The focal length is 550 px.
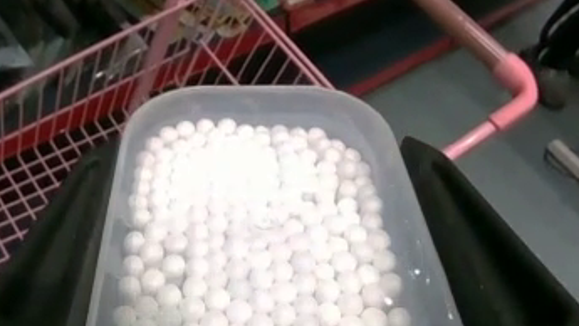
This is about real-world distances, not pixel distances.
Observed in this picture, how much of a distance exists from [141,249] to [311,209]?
0.105 ft

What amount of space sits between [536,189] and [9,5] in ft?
4.981

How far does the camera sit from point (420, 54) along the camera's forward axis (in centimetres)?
184.1

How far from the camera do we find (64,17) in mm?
896

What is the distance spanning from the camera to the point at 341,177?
11.2cm

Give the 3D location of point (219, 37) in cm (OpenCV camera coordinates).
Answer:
(-13.6, -23.7, 104.8)

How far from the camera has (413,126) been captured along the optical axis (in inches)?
69.27

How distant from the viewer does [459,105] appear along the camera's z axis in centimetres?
187.7

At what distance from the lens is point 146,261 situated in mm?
91

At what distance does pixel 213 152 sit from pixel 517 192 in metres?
1.748

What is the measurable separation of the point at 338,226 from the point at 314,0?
1.135m

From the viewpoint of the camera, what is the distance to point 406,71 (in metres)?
1.853

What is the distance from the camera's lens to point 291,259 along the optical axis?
10.0 cm

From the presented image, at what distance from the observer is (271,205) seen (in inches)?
4.09

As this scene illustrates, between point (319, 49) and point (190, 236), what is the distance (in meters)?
1.629

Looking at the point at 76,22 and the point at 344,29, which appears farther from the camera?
the point at 344,29

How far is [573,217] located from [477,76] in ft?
1.798

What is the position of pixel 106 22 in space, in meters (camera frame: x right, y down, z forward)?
(-0.318, -0.244, 0.931)

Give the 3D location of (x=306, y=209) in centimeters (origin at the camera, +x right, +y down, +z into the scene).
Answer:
(0.3, 0.9, 10.4)
